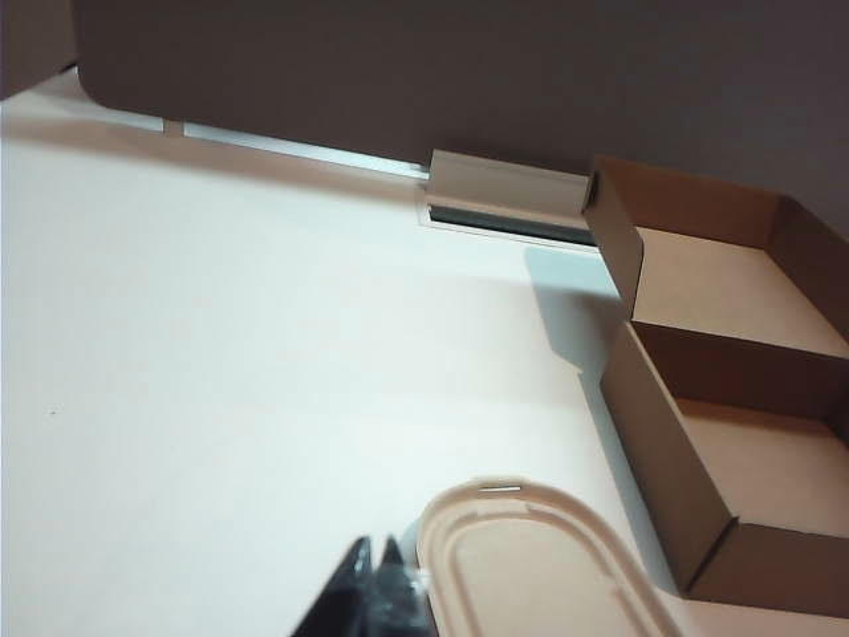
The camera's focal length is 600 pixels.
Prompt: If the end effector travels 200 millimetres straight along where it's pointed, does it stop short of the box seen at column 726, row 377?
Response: Yes

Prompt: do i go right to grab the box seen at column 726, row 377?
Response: Yes

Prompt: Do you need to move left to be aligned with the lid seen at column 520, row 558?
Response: No

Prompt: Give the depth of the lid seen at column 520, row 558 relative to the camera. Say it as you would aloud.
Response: Three hundred twenty millimetres

